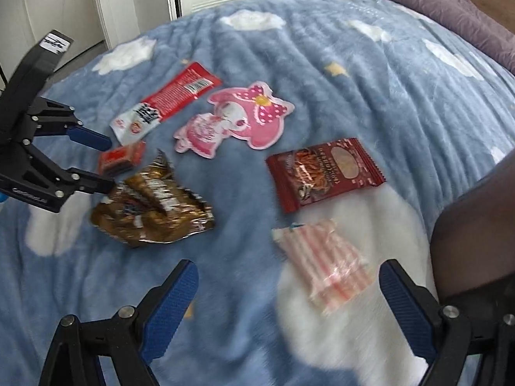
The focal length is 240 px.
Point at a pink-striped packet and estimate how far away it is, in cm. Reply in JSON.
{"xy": [335, 274], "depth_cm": 15.7}
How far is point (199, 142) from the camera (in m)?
0.207
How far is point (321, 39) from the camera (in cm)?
33.9
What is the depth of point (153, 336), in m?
0.063
